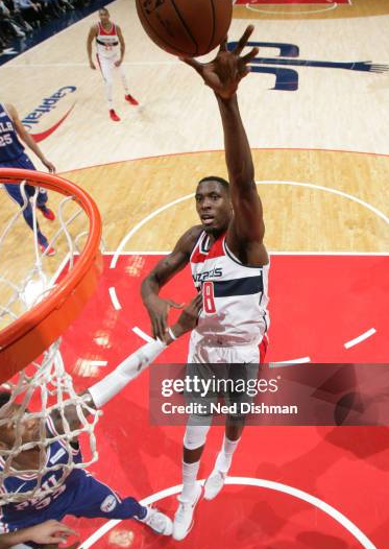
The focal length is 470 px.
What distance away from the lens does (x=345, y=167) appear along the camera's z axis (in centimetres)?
682

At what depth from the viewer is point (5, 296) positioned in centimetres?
479

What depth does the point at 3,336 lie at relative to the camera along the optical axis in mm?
1561

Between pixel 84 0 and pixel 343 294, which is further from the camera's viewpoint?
pixel 84 0

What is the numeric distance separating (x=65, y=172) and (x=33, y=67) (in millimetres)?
6396

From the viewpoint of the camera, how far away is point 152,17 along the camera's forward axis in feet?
7.25

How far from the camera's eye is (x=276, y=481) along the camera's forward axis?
3.09 meters

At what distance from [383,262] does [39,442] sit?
3984mm

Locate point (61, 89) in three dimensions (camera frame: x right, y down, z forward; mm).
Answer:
(-2945, -4077, 10500)

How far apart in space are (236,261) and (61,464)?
4.24ft

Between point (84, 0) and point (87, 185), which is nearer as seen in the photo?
point (87, 185)

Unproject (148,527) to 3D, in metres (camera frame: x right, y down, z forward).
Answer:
(-0.28, 1.57, 2.89)

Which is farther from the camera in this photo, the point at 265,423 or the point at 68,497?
the point at 265,423

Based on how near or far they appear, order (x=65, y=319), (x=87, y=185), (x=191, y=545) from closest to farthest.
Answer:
(x=65, y=319) < (x=191, y=545) < (x=87, y=185)

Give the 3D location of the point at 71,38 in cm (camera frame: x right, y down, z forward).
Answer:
(-367, -704, 1425)

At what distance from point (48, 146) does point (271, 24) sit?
9.18 metres

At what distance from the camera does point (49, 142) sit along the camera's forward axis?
26.7 ft

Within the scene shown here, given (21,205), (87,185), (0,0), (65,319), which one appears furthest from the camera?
(0,0)

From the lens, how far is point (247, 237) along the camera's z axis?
7.19 ft

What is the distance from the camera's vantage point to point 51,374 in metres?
2.62

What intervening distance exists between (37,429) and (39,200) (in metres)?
3.55

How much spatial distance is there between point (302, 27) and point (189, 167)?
9081mm

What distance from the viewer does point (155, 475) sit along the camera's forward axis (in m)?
3.18
